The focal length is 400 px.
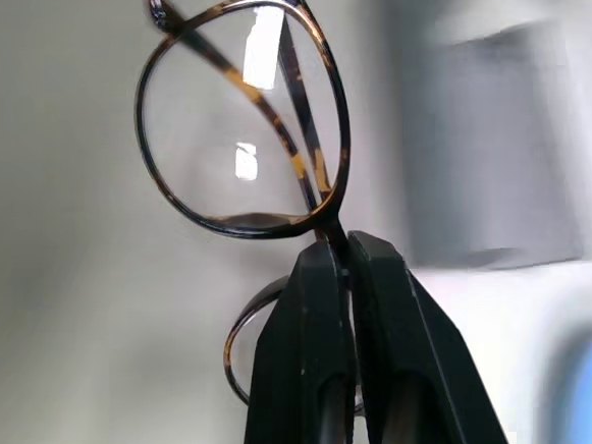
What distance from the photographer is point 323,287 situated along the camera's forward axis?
71 mm

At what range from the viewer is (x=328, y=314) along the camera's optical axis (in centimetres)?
6.6

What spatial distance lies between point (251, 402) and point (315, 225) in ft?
0.148

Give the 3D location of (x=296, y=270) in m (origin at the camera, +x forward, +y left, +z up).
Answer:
(0.080, 0.000, -0.010)

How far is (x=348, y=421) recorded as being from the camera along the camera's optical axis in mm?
62

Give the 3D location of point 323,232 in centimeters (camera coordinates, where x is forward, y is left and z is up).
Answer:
(9.4, -0.6, -0.2)

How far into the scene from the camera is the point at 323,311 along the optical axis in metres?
0.066

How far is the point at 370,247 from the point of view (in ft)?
0.275

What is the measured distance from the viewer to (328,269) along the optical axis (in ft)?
0.250

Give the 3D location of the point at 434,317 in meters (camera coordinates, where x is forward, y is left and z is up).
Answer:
(0.069, -0.024, -0.016)

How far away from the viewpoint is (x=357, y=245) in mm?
87

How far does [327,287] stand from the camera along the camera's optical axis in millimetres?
71

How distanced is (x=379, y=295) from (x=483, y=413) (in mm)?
23

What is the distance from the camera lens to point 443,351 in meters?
0.063
